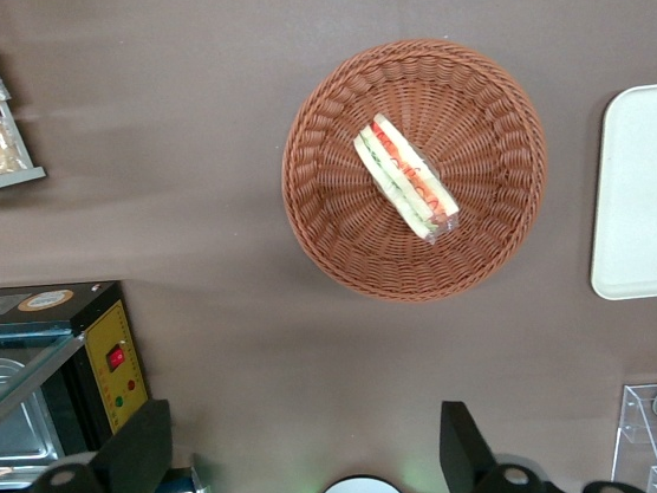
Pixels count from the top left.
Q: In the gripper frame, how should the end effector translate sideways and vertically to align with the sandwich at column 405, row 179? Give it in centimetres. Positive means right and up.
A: (7.8, 8.3)
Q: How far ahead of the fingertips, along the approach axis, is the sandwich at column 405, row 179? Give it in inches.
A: 12.9
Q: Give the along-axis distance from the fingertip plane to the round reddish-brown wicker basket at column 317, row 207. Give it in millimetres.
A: 408
